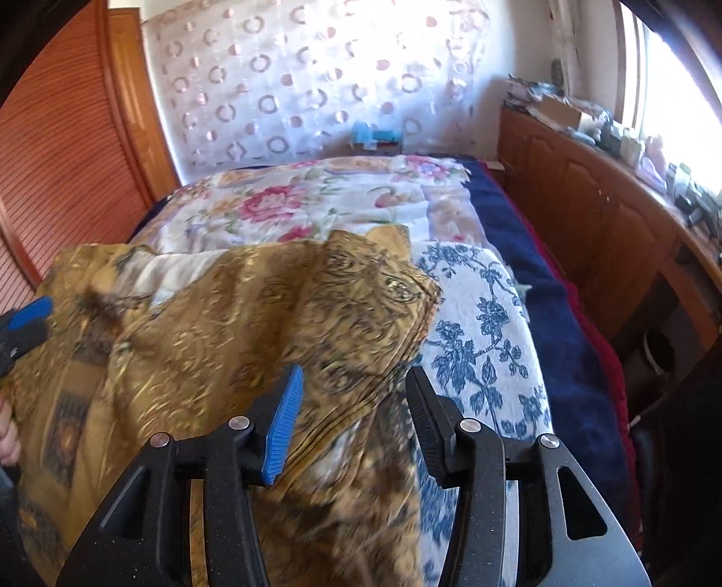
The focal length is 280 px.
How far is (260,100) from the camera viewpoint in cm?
140.7

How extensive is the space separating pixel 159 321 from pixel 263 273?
104 millimetres

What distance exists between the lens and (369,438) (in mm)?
123

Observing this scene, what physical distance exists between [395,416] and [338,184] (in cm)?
95.9

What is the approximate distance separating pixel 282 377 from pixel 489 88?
2.068 metres

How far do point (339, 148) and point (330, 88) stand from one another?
44.1cm

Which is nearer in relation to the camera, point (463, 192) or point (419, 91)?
point (463, 192)

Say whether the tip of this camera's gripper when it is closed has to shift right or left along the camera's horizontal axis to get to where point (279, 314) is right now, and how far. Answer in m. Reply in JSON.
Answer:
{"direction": "left", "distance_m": 0.054}

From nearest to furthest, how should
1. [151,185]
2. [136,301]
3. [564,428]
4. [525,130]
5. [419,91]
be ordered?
[136,301] → [564,428] → [151,185] → [525,130] → [419,91]

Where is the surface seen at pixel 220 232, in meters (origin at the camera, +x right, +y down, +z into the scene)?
(-0.430, -0.220, 0.811)

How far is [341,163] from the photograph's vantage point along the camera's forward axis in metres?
1.073

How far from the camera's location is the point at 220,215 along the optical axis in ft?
2.993

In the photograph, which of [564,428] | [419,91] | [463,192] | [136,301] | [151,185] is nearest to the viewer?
[136,301]

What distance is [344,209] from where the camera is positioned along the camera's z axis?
2.750ft

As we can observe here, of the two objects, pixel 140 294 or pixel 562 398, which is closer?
pixel 140 294

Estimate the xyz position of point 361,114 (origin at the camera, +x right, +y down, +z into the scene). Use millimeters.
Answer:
(48, -1202, 1512)

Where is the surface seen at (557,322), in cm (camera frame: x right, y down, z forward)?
(43.3, 4.6, 47.5)

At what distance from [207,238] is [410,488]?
2.957 ft

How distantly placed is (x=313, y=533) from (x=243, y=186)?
47.72 inches

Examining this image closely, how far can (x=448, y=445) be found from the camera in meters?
0.065

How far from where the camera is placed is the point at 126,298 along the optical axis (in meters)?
0.223

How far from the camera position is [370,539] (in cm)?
8.8

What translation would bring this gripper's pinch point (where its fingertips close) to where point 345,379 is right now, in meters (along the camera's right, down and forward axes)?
(-0.005, 0.003, 0.006)

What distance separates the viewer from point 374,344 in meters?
0.146

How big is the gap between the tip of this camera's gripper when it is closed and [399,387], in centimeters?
2.6

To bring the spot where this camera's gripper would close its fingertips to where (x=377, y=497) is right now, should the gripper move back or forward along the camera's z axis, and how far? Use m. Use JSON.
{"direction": "back", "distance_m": 0.027}

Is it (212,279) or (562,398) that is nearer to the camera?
(212,279)
